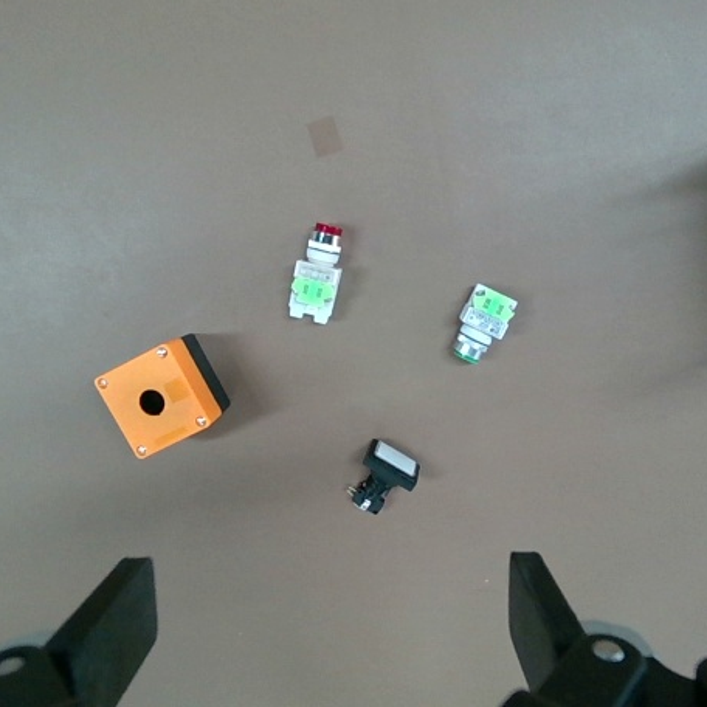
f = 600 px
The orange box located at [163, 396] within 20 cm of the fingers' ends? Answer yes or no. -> no
